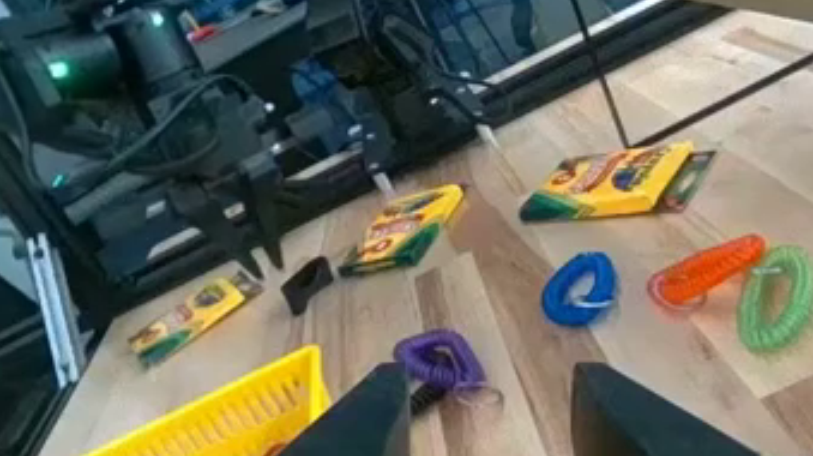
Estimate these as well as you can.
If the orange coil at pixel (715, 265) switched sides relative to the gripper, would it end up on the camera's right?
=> no
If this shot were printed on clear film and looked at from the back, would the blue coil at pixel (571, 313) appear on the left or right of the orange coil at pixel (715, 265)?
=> right
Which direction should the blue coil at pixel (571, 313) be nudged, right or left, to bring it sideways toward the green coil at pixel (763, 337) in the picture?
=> right
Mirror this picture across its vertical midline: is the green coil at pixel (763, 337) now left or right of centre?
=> left
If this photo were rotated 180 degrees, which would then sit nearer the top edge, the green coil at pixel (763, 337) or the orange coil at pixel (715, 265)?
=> the green coil
